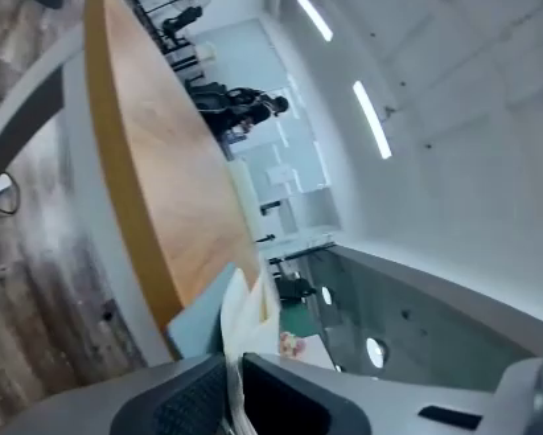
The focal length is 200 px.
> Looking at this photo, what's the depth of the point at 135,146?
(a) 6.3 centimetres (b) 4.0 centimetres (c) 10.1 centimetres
(c)
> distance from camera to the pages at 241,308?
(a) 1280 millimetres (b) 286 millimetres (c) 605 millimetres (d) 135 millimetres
(d)
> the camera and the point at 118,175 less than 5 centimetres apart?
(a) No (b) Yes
(a)
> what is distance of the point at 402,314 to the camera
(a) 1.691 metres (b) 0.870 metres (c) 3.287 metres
(c)
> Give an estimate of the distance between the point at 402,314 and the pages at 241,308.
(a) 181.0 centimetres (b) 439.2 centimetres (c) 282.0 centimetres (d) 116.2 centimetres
(b)
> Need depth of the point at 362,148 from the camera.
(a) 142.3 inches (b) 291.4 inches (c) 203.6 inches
(a)
